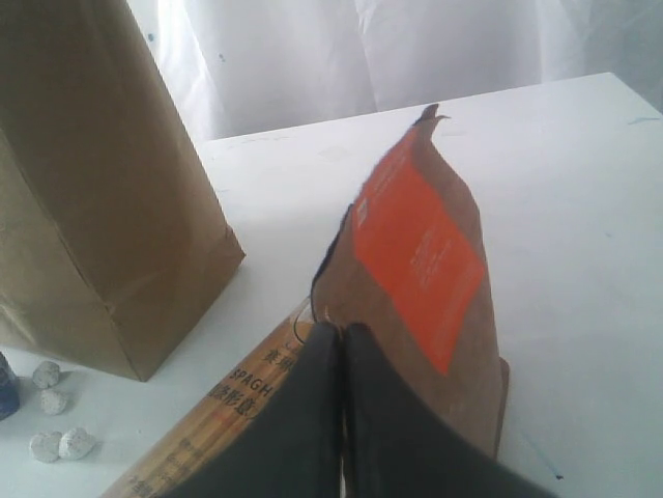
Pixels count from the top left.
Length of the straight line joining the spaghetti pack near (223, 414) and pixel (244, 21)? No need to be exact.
About 0.61 m

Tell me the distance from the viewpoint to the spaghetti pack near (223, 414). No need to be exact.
About 0.31 m

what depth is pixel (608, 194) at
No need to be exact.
About 0.45 m

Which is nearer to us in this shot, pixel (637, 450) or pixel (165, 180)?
Pixel (637, 450)

